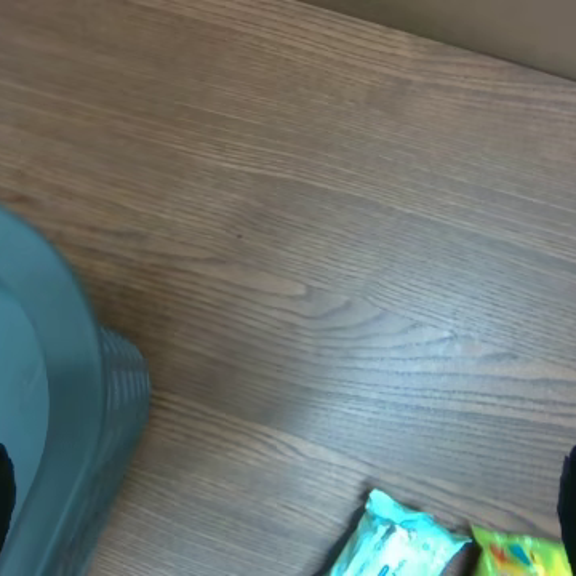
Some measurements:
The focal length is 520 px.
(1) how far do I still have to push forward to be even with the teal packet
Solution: Close to 19.3 cm.
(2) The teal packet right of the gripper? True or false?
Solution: true
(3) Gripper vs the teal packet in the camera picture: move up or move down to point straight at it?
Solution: It's down.
